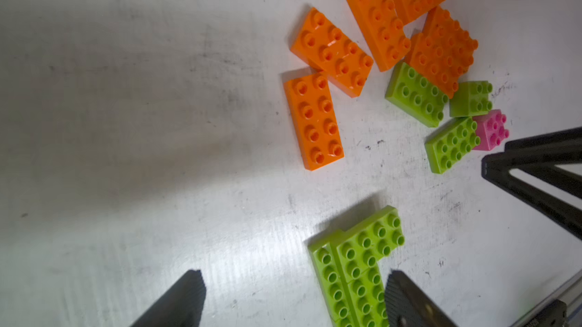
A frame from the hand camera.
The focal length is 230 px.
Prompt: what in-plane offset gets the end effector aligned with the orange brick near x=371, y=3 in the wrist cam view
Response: Approximately 6.0 cm right and 10.2 cm up.

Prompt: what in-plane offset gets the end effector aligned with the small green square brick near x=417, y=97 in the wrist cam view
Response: Approximately 10.9 cm right and 3.5 cm up.

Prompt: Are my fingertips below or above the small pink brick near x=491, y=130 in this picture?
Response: In the picture, the fingertips are below the small pink brick near x=491, y=130.

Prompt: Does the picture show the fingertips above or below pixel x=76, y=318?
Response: In the picture, the fingertips are above pixel x=76, y=318.

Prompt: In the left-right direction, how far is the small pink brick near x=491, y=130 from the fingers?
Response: My estimate is 20.2 cm right.

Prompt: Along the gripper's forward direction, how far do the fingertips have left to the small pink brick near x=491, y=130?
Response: It's 15.8 cm.

